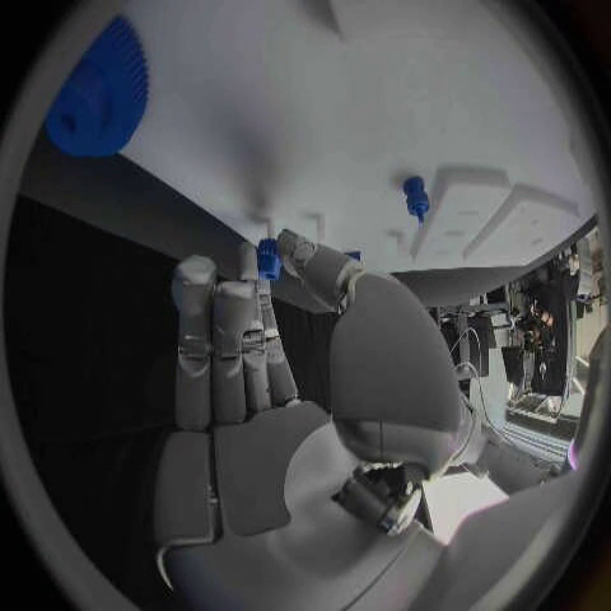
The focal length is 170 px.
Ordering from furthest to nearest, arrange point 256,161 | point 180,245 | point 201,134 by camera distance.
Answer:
1. point 180,245
2. point 256,161
3. point 201,134

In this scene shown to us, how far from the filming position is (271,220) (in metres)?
0.129

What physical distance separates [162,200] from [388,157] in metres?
0.159

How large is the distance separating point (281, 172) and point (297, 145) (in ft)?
0.062

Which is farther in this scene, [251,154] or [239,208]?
[239,208]

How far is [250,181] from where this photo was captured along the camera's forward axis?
9.3 centimetres

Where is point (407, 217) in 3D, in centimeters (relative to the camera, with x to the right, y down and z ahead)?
(8.6, -5.6, 11.4)

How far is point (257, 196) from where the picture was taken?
106mm

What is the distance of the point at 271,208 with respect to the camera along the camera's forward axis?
118mm

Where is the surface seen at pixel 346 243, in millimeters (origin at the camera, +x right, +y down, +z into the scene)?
(47, -49, 165)

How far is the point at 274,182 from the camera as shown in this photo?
0.095 m

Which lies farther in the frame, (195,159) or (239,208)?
(239,208)

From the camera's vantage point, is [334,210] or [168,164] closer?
[168,164]

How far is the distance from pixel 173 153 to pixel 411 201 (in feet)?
0.449

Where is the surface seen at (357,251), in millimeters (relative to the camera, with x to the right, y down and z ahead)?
(62, -47, 180)

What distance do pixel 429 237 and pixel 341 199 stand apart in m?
0.088

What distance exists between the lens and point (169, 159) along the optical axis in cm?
6.7

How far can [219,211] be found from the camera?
0.389 ft

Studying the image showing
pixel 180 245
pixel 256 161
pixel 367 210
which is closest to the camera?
pixel 256 161

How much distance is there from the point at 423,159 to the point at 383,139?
0.026 m

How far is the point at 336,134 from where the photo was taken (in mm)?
64

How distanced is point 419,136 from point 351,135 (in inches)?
1.33

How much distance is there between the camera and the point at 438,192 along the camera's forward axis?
0.256 ft
